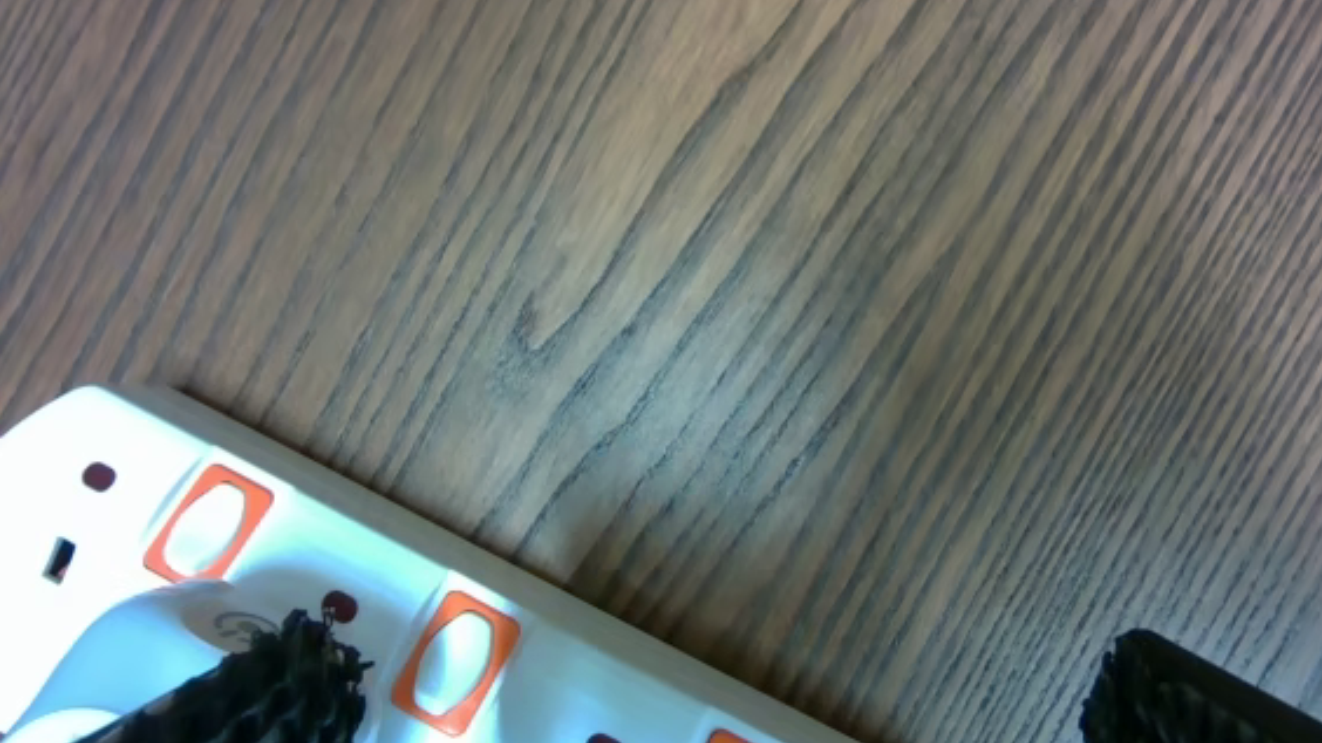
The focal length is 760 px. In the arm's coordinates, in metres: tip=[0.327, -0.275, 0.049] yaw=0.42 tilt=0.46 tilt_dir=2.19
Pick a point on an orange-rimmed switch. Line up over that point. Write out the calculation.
Orange-rimmed switch: pixel (193, 551)
Spot straight below the gripper: (768, 568)
Error right in the picture ≈ -0.107 m
Error up in the picture ≈ 0.004 m
Picture right, in the arm's axes = (cos(yaw), sin(yaw)) = (cos(0.42), sin(0.42)) = (0.913, 0.408)
Picture up, in the arm's axes = (-sin(yaw), cos(yaw)) = (-0.408, 0.913)
Move = error right × picture right + error up × picture up = -0.107 × (0.913, 0.408) + 0.004 × (-0.408, 0.913) = (-0.099, -0.040) m
Goal = tip + move = (0.327, -0.275) + (-0.099, -0.040) = (0.228, -0.315) m
Length of the move = √((-0.099)² + (-0.040)²) = 0.107 m
Lined up before moving (within 0.02 m)? 0.107 ≥ 0.02, so no
